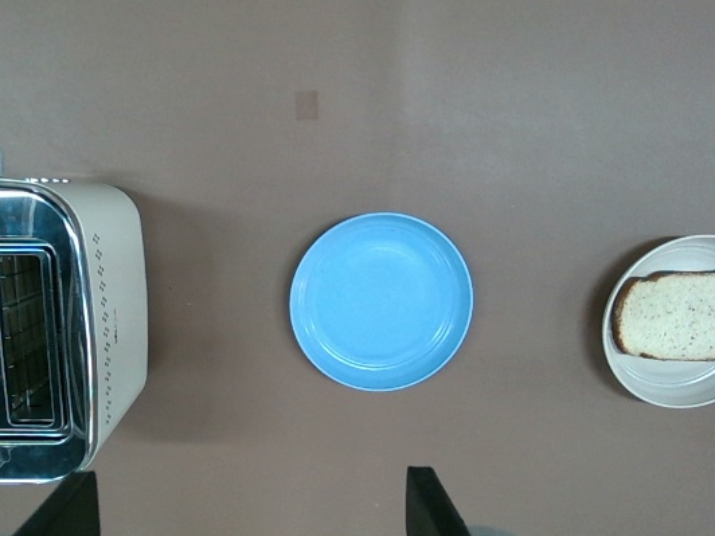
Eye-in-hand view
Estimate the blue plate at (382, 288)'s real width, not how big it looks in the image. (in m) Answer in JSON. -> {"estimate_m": 0.198}
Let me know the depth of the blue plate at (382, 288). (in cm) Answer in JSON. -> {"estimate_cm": 57.6}
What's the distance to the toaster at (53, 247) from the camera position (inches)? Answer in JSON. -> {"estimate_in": 15.4}
